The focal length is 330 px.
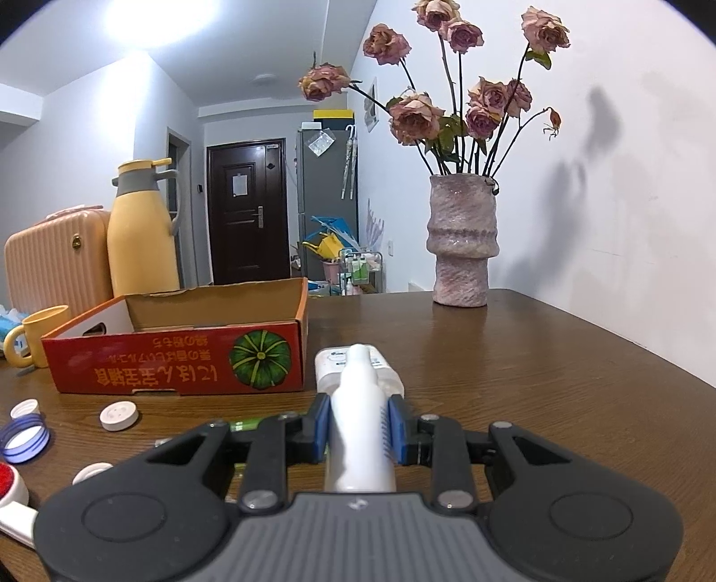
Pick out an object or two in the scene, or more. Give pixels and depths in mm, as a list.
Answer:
- white plastic bottle (359, 430): 115 mm
- pink textured vase (461, 241): 549 mm

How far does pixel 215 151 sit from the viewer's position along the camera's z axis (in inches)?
161.22

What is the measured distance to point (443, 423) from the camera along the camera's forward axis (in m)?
0.094

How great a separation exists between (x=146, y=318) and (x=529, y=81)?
92.5cm

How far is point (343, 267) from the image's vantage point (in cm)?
235.6

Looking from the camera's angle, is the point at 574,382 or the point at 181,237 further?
the point at 181,237

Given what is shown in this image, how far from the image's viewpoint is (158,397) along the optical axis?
297 millimetres

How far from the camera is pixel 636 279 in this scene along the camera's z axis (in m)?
0.385

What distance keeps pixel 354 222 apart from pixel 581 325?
278.8cm

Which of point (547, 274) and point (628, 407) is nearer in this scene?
point (628, 407)

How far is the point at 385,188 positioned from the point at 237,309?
1.726m

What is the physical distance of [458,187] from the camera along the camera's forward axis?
523 millimetres

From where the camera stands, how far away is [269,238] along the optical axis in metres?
4.605

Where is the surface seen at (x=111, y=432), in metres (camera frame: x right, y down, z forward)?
(-0.228, 0.100, 0.231)

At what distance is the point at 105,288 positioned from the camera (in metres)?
0.503

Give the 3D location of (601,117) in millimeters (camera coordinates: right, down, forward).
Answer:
(416, -354, 374)

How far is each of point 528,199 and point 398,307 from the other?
15.90 inches
